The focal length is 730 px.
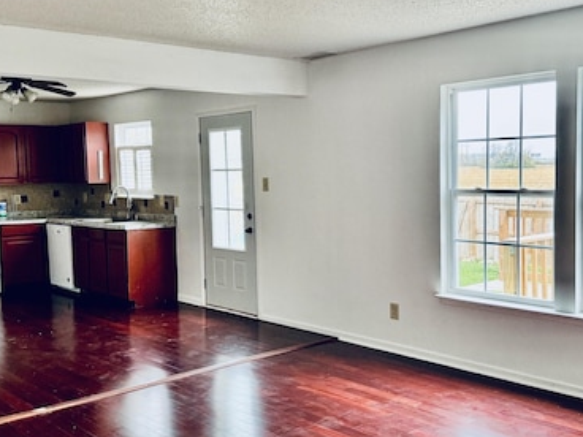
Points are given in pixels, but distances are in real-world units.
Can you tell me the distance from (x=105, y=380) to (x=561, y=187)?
3.25 metres

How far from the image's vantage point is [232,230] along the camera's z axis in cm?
720

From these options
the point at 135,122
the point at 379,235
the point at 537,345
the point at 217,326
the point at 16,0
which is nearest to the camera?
the point at 16,0

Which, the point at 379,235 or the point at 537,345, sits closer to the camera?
the point at 537,345

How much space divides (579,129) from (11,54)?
342cm

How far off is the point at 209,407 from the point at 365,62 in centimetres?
285

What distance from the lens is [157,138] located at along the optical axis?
8.17 meters

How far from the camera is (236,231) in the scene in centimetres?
714

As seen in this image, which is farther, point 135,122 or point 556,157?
point 135,122

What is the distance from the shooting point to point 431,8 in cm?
424

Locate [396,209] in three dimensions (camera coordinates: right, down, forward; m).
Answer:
(0.79, -0.06, 5.48)

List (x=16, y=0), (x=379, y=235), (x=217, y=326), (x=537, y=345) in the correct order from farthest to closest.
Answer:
1. (x=217, y=326)
2. (x=379, y=235)
3. (x=537, y=345)
4. (x=16, y=0)

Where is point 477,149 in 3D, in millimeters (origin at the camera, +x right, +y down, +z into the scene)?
(1273, -470, 5000)

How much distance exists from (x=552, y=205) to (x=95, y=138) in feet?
19.6

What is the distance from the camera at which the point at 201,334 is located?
6.33m

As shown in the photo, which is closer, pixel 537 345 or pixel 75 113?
pixel 537 345

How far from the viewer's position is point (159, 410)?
4.36 metres

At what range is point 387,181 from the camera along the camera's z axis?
5527 millimetres

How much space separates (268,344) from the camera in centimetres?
592

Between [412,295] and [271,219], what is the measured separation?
1767 mm

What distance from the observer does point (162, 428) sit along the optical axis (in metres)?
4.07

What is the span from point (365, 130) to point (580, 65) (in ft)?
5.90

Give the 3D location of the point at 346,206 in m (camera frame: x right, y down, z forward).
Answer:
(0.44, -0.09, 5.89)
